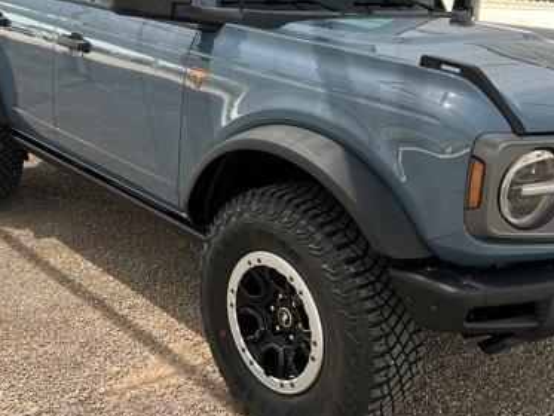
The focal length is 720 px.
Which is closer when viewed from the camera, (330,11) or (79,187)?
(330,11)

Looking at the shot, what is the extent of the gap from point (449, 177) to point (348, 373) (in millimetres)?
669

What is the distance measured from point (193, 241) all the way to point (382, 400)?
1.07 metres

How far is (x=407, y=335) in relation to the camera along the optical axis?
84.7 inches

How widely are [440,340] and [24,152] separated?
2614mm

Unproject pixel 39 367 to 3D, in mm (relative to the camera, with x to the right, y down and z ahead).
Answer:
(-916, 613, 2831)

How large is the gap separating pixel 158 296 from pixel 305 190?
140cm

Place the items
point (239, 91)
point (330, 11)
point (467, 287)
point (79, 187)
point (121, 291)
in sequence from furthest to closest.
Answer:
point (79, 187)
point (121, 291)
point (330, 11)
point (239, 91)
point (467, 287)

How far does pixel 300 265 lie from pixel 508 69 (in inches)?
35.4

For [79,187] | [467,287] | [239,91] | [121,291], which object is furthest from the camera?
[79,187]

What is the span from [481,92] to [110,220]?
2914 millimetres

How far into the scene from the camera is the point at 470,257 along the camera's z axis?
1984 millimetres

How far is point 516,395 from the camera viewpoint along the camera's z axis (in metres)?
2.81

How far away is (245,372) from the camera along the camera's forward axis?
2547 millimetres

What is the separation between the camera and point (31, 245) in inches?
155

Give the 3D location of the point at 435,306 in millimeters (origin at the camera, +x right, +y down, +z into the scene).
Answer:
(429, 265, 1937)

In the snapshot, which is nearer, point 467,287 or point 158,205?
point 467,287

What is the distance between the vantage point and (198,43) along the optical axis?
2.64 m

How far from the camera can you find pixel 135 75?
9.59 ft

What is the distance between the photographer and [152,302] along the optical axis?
3.39 m

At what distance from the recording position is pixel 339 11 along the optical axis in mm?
2952

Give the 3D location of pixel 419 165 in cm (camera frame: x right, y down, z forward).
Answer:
(40, -12, 198)

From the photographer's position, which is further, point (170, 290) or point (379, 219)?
point (170, 290)
